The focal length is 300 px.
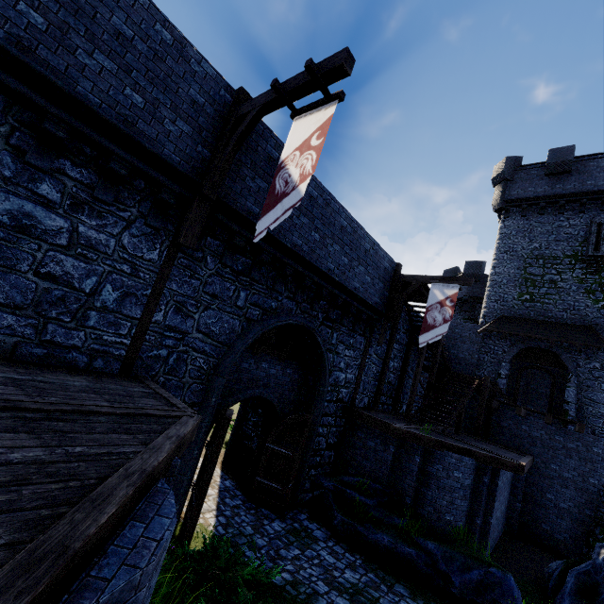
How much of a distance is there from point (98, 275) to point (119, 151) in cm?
237

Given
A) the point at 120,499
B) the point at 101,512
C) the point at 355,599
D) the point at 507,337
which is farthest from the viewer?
the point at 507,337

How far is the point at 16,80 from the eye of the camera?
4.57 meters

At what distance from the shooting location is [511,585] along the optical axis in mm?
8656

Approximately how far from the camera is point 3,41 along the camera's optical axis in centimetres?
432

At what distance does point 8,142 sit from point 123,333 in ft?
12.1

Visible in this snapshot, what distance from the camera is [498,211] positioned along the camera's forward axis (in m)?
22.4

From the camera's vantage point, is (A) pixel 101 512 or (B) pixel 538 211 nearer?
(A) pixel 101 512

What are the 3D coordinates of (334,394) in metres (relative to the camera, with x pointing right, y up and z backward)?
(1.35, -3.87, -12.56)

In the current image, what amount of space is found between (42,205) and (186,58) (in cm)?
408

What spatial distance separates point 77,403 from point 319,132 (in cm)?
567

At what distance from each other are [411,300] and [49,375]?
47.9ft

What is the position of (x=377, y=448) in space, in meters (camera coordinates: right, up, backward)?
(3.05, -5.96, -12.27)

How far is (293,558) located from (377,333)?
30.3ft

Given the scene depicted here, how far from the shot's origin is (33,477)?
238cm

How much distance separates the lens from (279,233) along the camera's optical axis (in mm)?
8719

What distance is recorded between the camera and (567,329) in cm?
1744

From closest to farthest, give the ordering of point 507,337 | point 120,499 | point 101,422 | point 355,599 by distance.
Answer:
point 120,499 → point 101,422 → point 355,599 → point 507,337

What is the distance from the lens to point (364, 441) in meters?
12.7

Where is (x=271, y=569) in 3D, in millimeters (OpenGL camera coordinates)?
(-491, -4284, -4836)

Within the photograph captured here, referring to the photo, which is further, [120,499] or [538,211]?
[538,211]

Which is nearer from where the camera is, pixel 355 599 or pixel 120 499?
pixel 120 499

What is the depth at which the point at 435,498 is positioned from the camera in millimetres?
11148
